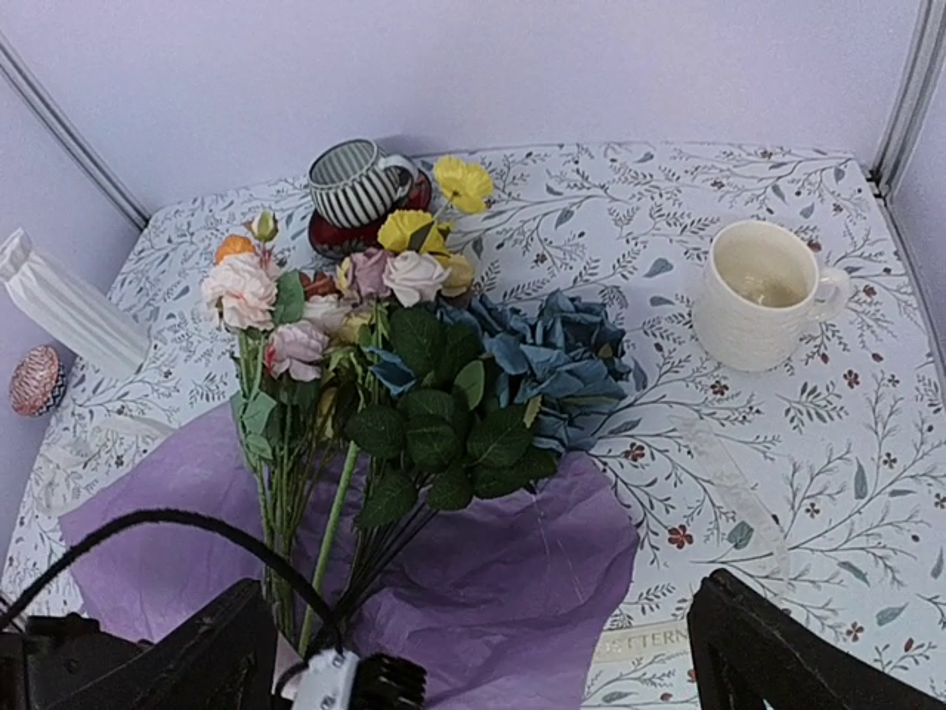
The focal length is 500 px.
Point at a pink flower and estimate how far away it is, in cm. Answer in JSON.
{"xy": [297, 346], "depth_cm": 39.4}
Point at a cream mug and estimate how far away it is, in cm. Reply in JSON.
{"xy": [766, 289], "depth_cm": 38.5}
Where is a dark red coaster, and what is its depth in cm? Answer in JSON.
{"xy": [330, 240], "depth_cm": 56.3}
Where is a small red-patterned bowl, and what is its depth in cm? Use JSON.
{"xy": [37, 383], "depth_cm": 55.8}
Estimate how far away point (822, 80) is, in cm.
40.8
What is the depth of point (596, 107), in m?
0.52
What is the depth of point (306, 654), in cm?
32.2
